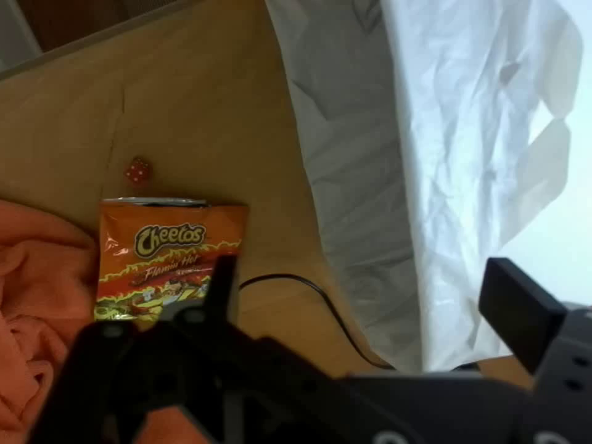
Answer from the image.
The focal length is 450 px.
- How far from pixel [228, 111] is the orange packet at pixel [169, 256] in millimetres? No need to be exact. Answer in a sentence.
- I'd say 130 millimeters.
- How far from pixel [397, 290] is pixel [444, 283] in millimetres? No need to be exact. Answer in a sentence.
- I'd say 121 millimeters.
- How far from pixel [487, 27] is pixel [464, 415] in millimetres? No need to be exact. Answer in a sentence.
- I'd say 141 millimeters.
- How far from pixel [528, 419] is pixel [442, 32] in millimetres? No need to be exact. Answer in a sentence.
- I'd say 134 millimeters.
